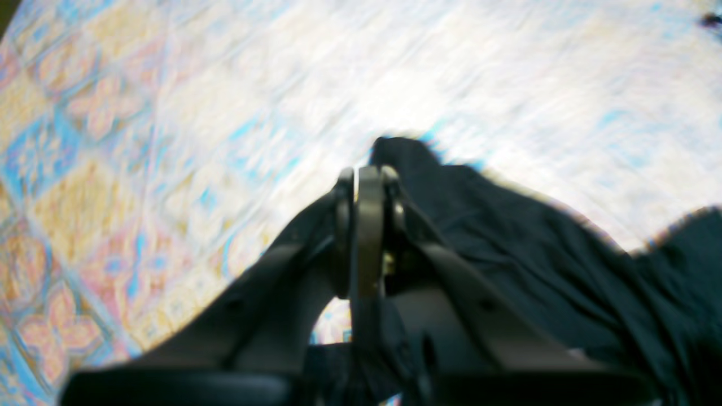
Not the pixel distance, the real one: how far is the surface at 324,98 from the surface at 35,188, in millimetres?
320
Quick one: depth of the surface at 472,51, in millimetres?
448
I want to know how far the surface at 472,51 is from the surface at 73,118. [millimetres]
513
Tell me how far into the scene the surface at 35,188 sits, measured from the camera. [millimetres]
315
